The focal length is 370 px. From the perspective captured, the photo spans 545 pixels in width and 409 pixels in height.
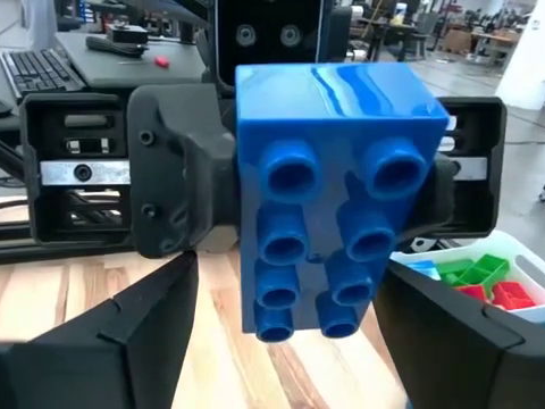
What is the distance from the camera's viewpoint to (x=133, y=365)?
60mm

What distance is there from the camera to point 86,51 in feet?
3.234

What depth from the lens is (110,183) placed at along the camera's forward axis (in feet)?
0.437

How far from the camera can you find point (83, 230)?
144 millimetres

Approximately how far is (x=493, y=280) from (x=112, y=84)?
79.1cm

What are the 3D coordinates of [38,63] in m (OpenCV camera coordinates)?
(-0.647, -0.390, 0.974)

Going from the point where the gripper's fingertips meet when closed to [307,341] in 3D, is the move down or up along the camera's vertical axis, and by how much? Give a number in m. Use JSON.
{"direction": "down", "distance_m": 0.148}

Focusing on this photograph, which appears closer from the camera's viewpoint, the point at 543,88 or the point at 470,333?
the point at 470,333

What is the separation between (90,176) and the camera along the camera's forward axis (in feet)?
0.431

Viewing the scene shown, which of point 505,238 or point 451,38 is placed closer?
point 505,238

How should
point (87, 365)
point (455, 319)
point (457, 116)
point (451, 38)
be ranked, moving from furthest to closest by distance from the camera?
point (451, 38) → point (457, 116) → point (455, 319) → point (87, 365)

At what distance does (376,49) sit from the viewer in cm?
487.4

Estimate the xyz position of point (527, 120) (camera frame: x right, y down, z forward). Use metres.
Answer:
(3.499, -1.148, 5.263)

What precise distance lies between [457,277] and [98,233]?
508mm

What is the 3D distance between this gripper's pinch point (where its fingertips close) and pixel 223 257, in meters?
0.463

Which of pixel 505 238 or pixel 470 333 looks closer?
pixel 470 333

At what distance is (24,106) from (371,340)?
45.5cm

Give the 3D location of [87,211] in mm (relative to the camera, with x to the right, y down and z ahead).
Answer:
(-75, 3, 144)

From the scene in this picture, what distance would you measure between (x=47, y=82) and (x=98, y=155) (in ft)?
2.926

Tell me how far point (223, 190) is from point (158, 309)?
28 millimetres

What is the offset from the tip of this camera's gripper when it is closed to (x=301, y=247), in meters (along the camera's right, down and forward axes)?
(0.002, -0.010, -0.034)

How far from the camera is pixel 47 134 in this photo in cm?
13.8

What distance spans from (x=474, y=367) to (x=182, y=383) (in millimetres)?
374

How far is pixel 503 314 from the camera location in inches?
2.83

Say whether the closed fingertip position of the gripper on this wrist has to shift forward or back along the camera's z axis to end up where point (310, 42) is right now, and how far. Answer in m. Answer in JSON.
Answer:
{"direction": "forward", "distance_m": 0.049}

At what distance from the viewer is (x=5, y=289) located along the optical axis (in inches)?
17.33

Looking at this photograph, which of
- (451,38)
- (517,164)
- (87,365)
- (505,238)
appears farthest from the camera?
(451,38)
